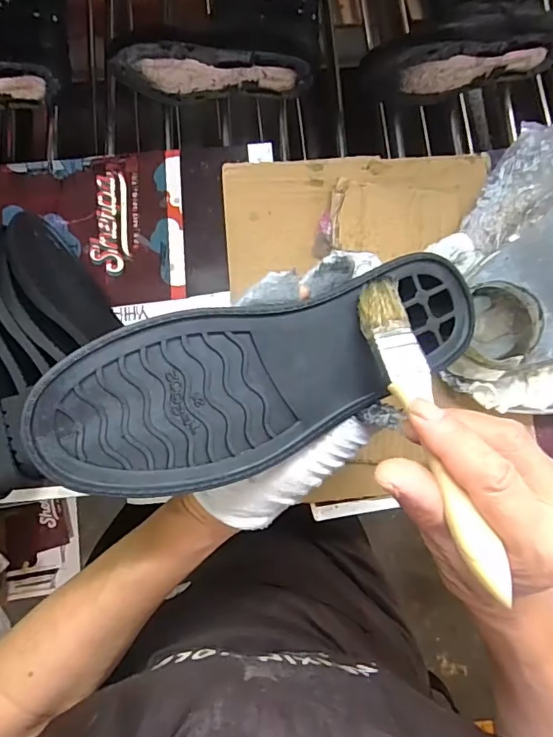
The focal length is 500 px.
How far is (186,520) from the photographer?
281mm

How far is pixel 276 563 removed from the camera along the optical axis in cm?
43.5

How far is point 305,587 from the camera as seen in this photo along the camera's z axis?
420 millimetres

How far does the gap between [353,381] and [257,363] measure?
5.1 cm

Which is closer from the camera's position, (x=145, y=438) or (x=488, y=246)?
(x=145, y=438)

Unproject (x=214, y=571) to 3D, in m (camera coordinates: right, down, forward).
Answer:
(-0.052, 0.170, 0.421)

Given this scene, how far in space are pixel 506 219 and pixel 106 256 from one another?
386 millimetres

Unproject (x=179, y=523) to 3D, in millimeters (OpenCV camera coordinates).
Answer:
(-55, 87, 283)

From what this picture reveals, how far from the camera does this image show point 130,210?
1.614 ft

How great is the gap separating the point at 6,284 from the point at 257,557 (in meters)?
0.308

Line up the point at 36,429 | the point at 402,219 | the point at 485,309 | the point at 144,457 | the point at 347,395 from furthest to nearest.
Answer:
the point at 402,219
the point at 485,309
the point at 347,395
the point at 144,457
the point at 36,429

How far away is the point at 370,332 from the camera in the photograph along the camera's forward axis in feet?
0.777

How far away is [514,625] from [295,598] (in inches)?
7.63

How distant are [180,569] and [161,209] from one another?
0.343m

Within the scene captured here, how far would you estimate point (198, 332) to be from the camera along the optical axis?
0.758ft

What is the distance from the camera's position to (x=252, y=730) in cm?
18.9

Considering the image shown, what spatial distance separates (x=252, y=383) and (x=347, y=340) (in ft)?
0.174

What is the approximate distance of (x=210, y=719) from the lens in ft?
0.612

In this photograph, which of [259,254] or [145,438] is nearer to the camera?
[145,438]

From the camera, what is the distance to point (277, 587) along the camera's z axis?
16.26 inches

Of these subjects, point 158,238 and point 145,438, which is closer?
point 145,438

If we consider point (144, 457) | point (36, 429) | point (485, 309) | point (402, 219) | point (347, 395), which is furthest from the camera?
point (402, 219)

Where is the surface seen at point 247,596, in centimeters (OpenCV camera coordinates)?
(-2.3, 18.2, 40.0)
